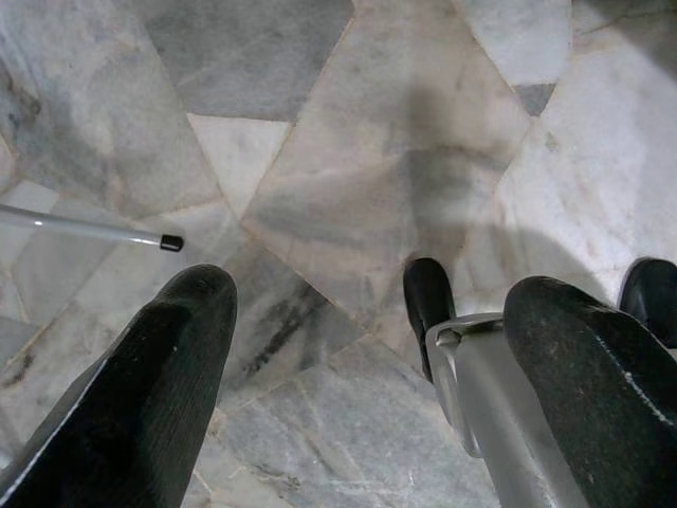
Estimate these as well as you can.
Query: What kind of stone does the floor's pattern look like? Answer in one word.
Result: Marble
Query: What is the distance between the camera and the point near column 96, row 227?
Result: Somewhere near 28.0 inches.
Query: From where this photo was taken, how far away is the spot at column 445, row 152?
Result: I'd say 25.0 inches.
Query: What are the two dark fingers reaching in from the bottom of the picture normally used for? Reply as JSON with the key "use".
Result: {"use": "gripping and holding objects"}
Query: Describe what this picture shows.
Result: Two dark gripper fingers point down over a floor of irregular grey and white stone pieces, with a pale rod with a black tip on the left and black shoe-like shapes and a silver metal part on the right.
Query: How far apart are the spot at column 208, row 481 and the point near column 96, row 227 in real space, point to point?
Result: Close to 18.4 inches.
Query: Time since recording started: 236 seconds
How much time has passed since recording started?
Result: 236 seconds have passed since recording started.
